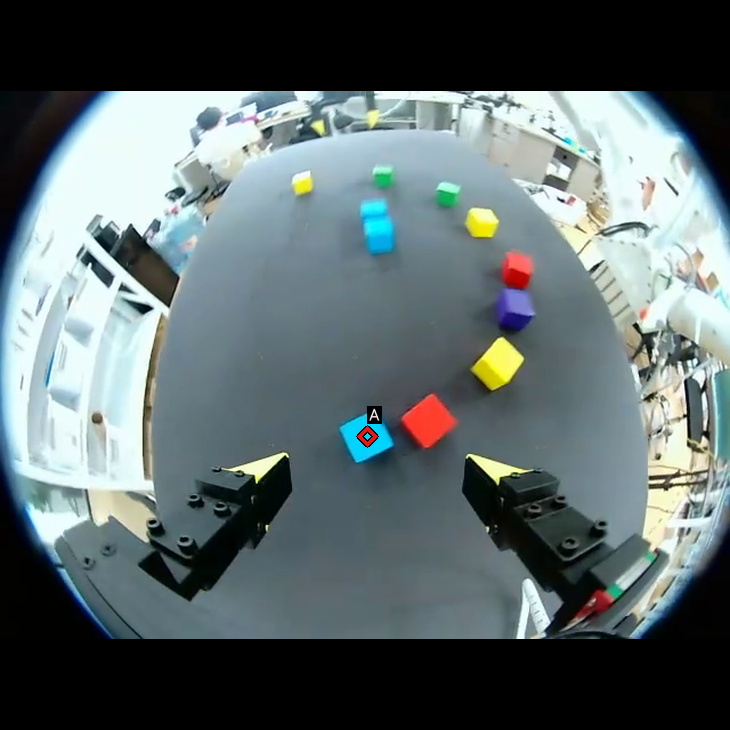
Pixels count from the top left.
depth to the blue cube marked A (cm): 17.2
